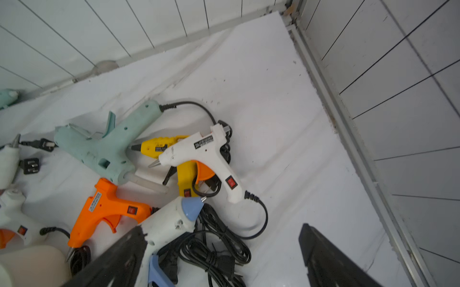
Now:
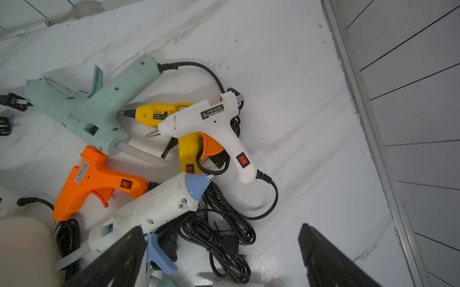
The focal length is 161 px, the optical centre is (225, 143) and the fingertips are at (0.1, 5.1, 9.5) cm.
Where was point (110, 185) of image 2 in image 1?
[118, 212]
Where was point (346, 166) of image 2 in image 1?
[333, 182]
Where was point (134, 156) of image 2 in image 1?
[139, 184]
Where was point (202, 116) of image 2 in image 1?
[195, 146]
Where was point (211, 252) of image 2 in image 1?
[209, 273]
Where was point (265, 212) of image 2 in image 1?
[259, 231]
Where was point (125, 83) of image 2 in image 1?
[132, 123]
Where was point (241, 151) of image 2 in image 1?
[229, 175]
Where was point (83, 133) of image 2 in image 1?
[98, 167]
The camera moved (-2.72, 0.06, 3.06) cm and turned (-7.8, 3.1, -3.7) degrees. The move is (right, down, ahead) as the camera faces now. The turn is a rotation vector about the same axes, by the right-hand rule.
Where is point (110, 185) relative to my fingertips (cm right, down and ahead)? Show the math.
In image 1: (118, 212)
Lens distortion: small
Without the rotation = (118, 212) rotated by (7.8, -3.1, 3.7) degrees = (107, 182)
Disparity in x = 107 - 110 = -3 px, too small to triangulate
Depth ≈ 22.1 cm
Right of the camera ≈ -15.8 cm
Down from the camera ≈ 5.5 cm
Offset = (right, down, depth) - fingertips = (-15.8, 5.5, 22.1) - (0.1, 5.1, 9.5) = (-15.9, 0.4, 12.6) cm
Between the fingers? no
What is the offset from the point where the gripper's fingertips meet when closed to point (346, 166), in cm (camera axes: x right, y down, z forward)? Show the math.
In image 1: (333, 182)
Lens distortion: small
Without the rotation = (333, 182) rotated by (7.8, -3.1, 3.7) degrees = (316, 165)
Disparity in x = 316 - 346 = -30 px
Pixels from centre = 316 - 225 = 91 px
Depth = (focal length * move right - pixels from centre * move ahead) / disparity = (161 * (-2.72) - 91 * 3.06) / (-30) = (-437.92 - 278.46) / (-30) = -716.38 / (-30) = 23.9 cm
Right of the camera ≈ 18.0 cm
Down from the camera ≈ 3.2 cm
Offset = (right, down, depth) - fingertips = (18.0, 3.2, 23.9) - (0.1, 5.1, 9.5) = (17.9, -1.9, 14.4) cm
Between the fingers? no
